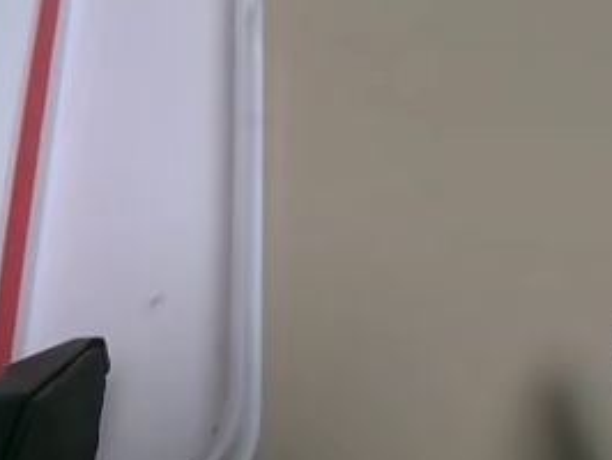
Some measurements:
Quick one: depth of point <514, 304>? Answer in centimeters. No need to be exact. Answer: approximately 14 centimeters
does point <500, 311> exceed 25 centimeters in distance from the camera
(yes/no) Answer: no
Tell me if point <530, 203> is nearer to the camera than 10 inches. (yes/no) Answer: yes
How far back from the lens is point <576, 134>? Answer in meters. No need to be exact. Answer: approximately 0.16 meters
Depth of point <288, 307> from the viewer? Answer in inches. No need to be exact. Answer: approximately 6 inches
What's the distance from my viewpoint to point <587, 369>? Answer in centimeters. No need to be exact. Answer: approximately 14 centimeters
